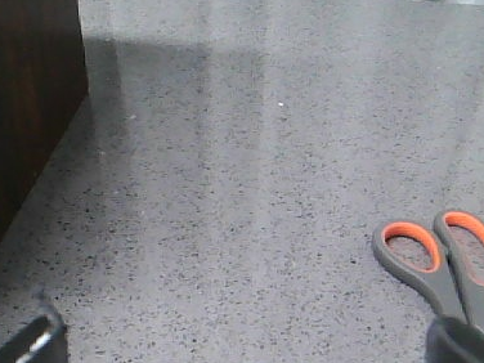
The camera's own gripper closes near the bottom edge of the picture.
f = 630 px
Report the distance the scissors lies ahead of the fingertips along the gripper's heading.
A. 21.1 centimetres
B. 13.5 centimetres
A
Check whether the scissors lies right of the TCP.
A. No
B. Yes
B
